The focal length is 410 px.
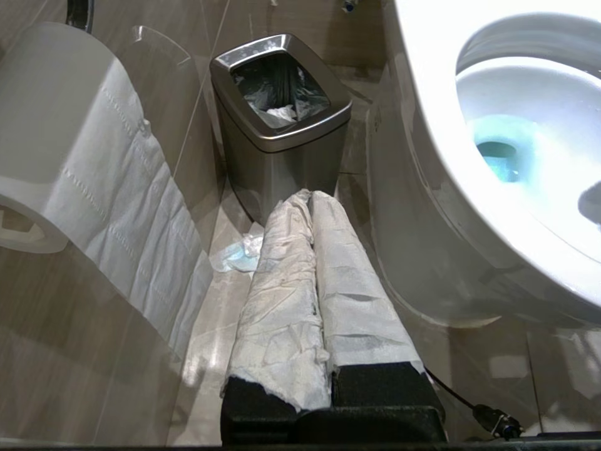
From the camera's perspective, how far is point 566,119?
64.2cm

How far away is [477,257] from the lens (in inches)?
17.28

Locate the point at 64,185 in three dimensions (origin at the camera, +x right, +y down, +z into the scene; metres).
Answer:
(-0.110, -0.019, 0.181)

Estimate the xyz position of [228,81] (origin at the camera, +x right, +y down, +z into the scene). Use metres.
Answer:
(-0.120, -0.238, 0.667)

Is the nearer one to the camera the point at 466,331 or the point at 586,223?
the point at 586,223

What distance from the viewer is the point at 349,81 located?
1.18 metres

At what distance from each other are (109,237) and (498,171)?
64.4cm

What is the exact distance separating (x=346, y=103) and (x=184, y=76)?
0.826ft

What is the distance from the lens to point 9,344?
0.910 feet

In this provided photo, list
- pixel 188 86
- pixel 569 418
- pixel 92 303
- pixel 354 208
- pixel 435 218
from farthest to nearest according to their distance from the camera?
pixel 354 208 > pixel 569 418 > pixel 188 86 > pixel 435 218 > pixel 92 303

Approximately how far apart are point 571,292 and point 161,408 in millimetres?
568

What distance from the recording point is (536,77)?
0.63m

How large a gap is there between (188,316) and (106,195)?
0.21m

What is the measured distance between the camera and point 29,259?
28.8 centimetres

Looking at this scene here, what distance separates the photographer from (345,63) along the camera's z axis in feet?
3.96

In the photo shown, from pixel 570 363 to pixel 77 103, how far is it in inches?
35.88

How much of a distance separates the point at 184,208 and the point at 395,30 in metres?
0.40

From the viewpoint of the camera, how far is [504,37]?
589mm

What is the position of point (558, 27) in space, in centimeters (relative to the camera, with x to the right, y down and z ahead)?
(35.1, -27.0, 58.3)

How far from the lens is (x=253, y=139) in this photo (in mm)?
627

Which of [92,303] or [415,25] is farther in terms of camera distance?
[415,25]

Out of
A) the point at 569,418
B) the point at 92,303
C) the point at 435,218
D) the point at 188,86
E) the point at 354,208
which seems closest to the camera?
the point at 92,303
